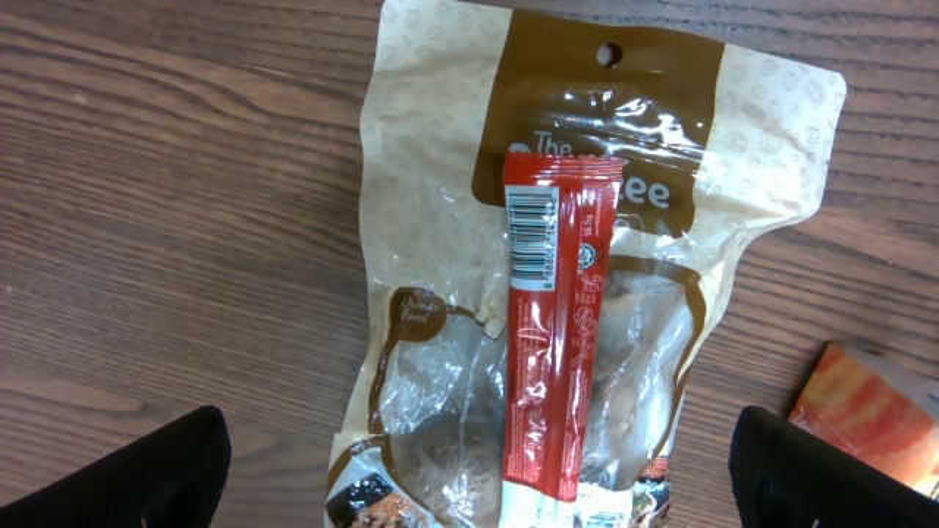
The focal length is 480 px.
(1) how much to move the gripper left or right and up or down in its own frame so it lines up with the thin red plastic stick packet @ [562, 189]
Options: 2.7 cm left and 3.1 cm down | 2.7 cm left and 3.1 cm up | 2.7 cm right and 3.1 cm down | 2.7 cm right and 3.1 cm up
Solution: 2.7 cm right and 3.1 cm up
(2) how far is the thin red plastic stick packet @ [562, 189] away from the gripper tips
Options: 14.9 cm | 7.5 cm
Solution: 7.5 cm
